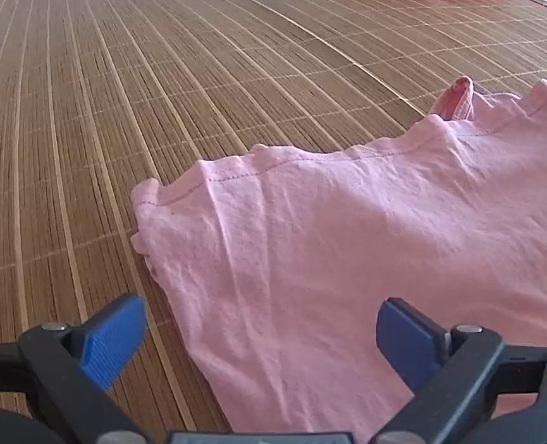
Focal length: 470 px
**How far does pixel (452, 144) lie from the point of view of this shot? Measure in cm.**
27.0 centimeters.

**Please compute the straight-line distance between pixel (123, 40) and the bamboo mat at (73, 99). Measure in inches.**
5.1 inches.

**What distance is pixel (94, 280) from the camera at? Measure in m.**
0.211 meters.

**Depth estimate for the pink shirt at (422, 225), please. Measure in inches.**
8.7 inches.

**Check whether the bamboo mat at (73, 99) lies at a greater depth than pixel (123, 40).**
No.

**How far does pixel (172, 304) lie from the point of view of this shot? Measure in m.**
0.193 meters.

